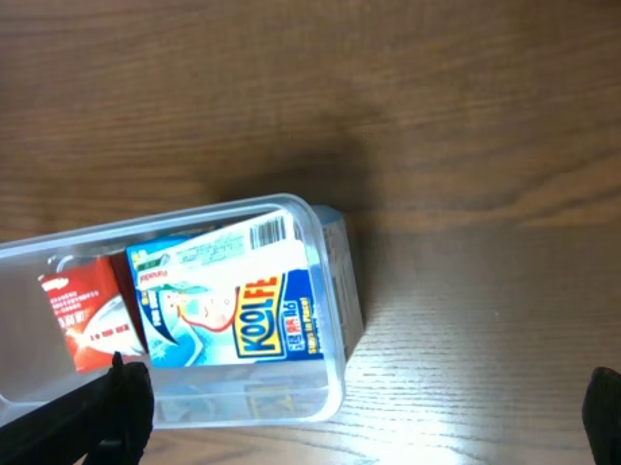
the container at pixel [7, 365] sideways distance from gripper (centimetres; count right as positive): -29.9
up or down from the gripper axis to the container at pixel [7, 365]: down
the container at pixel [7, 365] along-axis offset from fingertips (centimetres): 20.9
